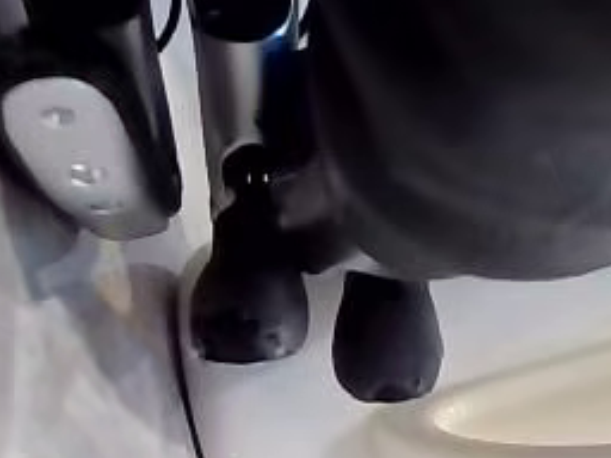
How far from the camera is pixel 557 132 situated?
0.06 meters

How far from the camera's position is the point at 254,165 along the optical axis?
11.4cm

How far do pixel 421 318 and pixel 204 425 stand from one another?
0.06 meters

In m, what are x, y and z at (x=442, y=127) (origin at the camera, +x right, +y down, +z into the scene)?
(0.013, -0.009, 0.066)

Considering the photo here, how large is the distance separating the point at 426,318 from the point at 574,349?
0.147 feet

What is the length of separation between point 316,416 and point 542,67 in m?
0.10

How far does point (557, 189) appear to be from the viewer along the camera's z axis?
0.226ft

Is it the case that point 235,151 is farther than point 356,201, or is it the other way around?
point 235,151

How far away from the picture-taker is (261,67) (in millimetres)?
107

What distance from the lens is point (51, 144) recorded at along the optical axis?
0.316ft

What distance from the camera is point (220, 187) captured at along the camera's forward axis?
117mm

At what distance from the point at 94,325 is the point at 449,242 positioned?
6.7cm

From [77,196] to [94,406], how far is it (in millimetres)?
33

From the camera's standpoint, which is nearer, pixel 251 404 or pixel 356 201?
pixel 356 201

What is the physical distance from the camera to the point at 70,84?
3.39 inches

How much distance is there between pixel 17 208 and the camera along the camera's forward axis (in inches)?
4.20

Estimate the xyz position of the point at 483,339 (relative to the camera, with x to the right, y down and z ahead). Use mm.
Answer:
(35, 23, 139)

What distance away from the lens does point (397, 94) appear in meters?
0.07

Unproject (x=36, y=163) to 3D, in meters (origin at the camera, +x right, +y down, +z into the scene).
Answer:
(-0.036, -0.008, 0.100)
